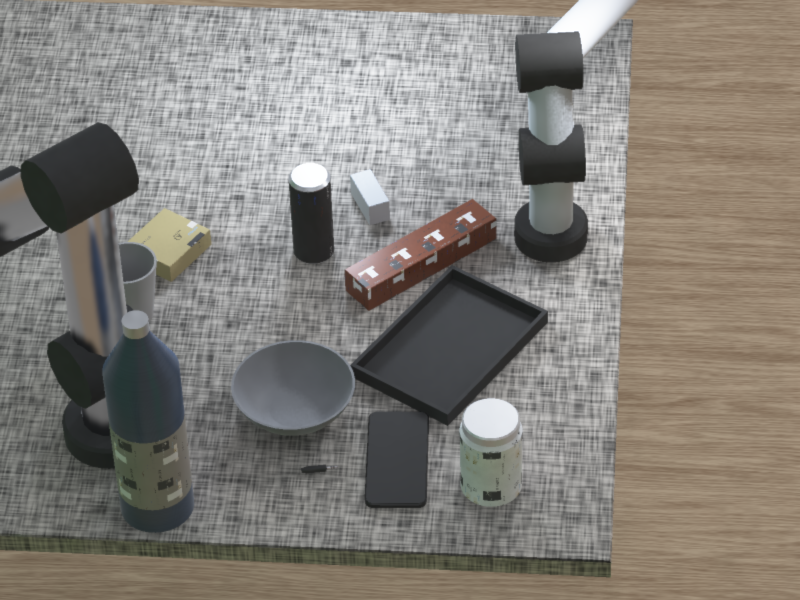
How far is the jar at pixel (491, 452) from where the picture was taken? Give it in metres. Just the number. 3.52
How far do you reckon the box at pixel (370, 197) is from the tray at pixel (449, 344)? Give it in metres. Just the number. 0.26
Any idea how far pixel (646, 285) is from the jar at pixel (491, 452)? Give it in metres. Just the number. 1.57
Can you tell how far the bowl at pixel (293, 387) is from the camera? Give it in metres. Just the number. 3.73
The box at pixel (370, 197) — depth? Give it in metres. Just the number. 3.93
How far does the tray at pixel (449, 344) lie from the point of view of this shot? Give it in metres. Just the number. 3.78
